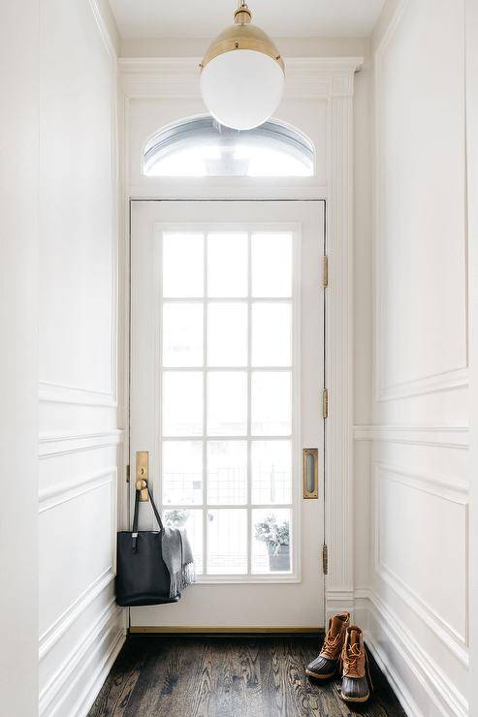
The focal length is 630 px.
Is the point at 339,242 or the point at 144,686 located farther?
the point at 339,242

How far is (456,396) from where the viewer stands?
1.83 metres

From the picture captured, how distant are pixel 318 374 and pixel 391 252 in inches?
25.4

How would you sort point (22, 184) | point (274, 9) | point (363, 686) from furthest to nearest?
point (274, 9) > point (363, 686) > point (22, 184)

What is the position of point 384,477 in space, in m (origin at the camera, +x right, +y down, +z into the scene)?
(0.62, 0.50, 2.68)

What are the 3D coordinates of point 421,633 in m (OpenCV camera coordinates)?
(0.61, 0.92, 2.12)

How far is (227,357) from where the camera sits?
2914 millimetres

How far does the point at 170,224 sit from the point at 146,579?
62.7 inches

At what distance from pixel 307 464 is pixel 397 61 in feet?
5.75

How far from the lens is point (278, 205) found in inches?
115

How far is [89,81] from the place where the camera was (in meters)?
2.39

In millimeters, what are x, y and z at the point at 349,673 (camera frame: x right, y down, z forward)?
(407, 1161, 2324)

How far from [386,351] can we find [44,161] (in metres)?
1.55

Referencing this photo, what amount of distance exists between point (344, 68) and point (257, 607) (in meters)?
2.50

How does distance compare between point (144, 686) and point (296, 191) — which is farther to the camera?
point (296, 191)

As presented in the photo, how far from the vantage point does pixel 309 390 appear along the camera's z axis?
2.90m

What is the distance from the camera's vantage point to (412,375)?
2.28m

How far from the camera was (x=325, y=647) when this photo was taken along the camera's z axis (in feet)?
8.32

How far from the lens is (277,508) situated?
289 cm

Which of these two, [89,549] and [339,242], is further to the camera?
[339,242]

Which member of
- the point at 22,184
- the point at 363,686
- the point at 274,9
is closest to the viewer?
the point at 22,184

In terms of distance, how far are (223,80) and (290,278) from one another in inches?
44.1

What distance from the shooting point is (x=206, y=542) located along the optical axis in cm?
288
